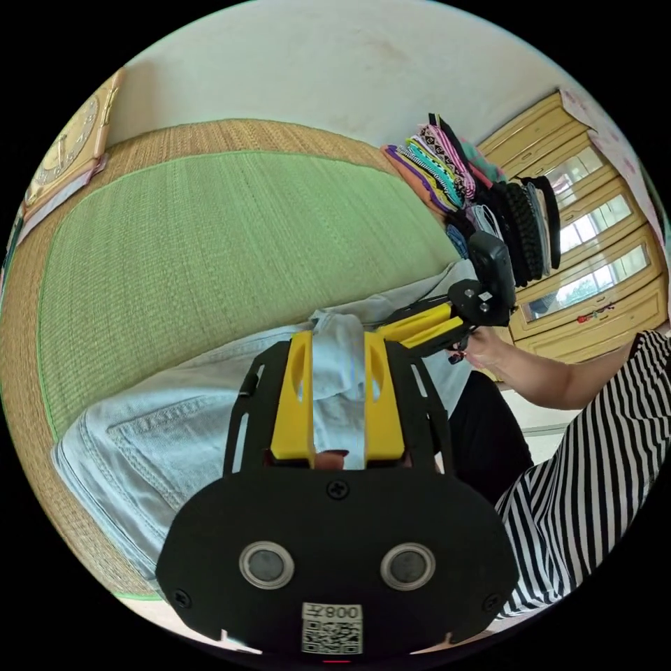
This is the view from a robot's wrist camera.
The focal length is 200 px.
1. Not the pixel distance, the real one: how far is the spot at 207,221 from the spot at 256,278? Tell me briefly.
The distance is about 0.113m.
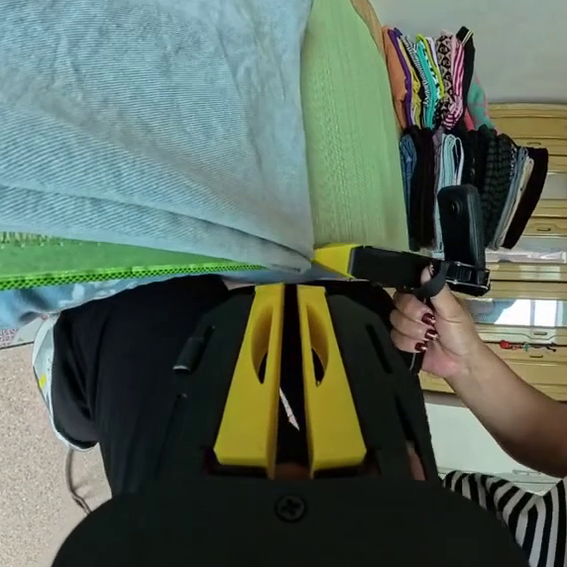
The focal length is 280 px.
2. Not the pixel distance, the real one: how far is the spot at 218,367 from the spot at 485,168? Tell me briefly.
The distance is about 0.802m.
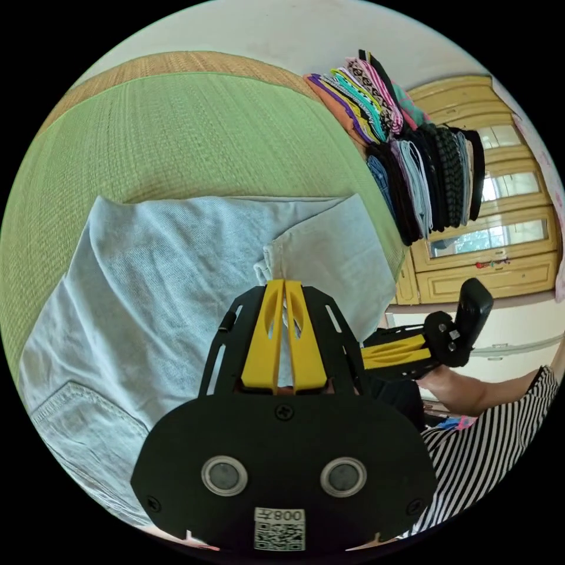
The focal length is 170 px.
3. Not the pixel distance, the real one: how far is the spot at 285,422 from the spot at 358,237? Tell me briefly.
The distance is about 0.268m.
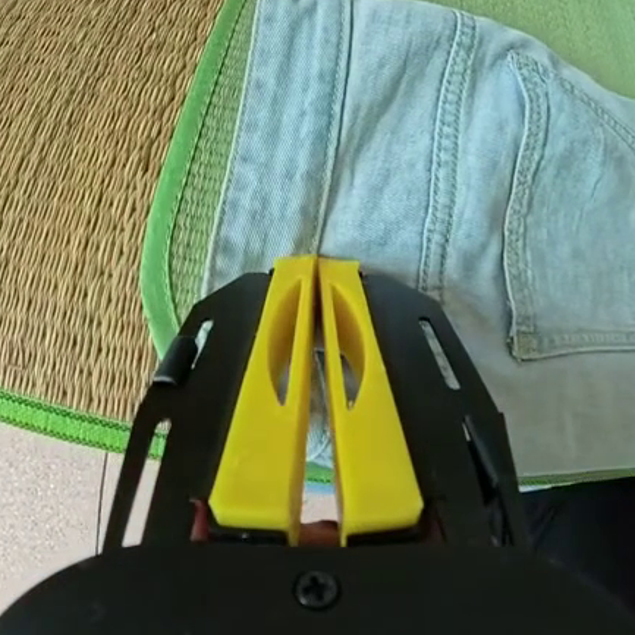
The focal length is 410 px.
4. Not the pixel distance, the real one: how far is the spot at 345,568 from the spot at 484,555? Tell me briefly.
The distance is about 0.020m.
